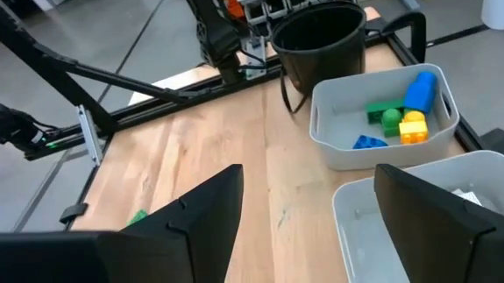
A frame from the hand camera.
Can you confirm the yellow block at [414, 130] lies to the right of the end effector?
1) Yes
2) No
1)
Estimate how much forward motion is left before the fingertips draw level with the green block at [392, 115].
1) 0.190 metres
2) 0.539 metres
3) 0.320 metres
3)
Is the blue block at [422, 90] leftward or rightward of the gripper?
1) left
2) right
2)
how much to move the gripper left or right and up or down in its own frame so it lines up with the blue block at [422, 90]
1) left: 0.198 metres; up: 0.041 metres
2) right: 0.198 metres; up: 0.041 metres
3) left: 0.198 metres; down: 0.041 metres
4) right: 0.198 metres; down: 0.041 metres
4)
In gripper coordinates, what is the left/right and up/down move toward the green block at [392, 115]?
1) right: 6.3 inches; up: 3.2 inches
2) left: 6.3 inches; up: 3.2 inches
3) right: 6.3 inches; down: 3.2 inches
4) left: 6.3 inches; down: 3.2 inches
3)
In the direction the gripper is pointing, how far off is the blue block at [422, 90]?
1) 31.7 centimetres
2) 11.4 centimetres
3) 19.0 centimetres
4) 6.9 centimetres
1)
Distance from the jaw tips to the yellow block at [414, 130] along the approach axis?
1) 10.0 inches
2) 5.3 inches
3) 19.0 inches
1)
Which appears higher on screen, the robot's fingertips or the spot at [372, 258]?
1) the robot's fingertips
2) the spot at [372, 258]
1)
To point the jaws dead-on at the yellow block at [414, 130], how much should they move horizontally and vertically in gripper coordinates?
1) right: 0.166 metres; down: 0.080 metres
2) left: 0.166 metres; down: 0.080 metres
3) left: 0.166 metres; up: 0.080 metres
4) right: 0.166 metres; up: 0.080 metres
1)
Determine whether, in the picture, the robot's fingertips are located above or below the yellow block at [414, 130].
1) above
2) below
2)
